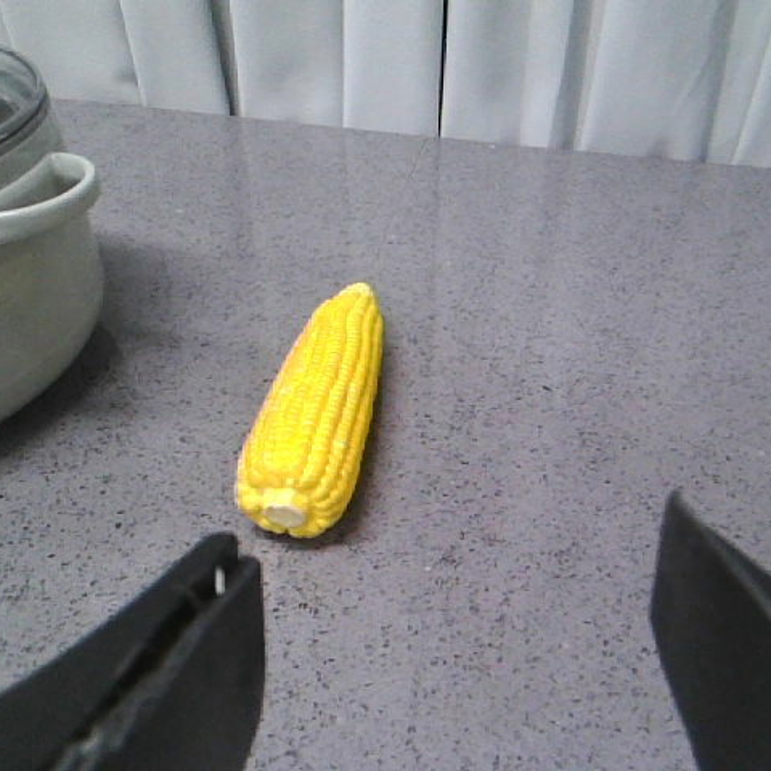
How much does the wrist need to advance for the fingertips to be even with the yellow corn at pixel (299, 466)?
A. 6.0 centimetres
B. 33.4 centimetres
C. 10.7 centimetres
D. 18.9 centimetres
D.
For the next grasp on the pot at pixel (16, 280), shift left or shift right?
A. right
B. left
B.
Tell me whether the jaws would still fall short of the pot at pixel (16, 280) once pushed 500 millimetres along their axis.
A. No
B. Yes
A.
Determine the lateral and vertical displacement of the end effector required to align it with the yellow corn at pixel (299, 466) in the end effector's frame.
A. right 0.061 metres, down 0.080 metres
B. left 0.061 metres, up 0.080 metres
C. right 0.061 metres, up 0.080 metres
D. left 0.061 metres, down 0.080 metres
D.
